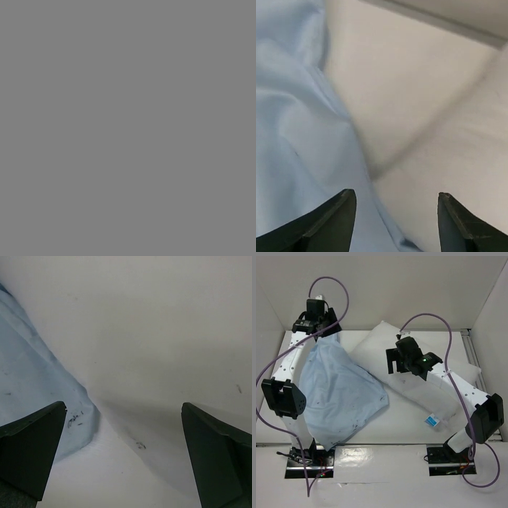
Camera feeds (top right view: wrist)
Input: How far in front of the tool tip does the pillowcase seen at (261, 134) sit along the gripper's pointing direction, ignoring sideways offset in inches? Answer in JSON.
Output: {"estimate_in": 6.8}
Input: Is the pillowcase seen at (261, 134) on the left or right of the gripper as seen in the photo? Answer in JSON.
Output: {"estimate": "left"}
